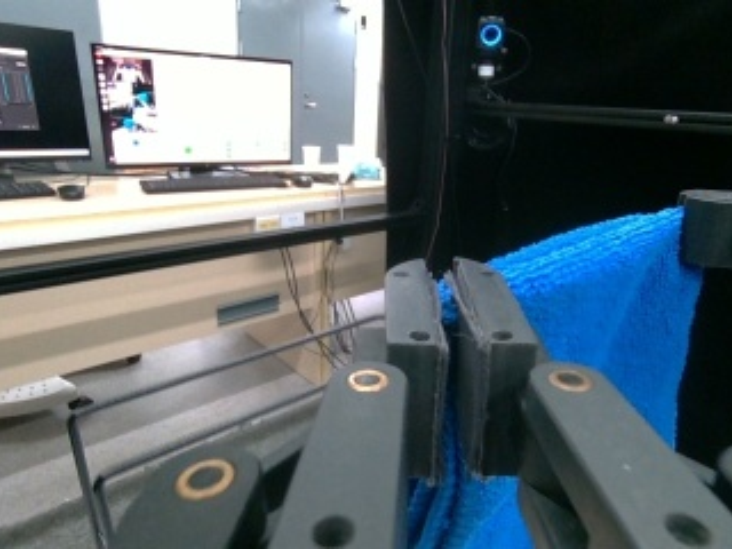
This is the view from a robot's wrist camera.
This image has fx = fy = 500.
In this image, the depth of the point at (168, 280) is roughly 1.42 m.
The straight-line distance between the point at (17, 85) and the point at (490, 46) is 1.30 m.
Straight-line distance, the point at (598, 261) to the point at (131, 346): 1.46 m.
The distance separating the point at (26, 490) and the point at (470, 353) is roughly 1.67 m.
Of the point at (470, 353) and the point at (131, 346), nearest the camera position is the point at (470, 353).
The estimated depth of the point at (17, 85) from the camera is 1.40 m.
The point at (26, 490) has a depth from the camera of 1.36 m.
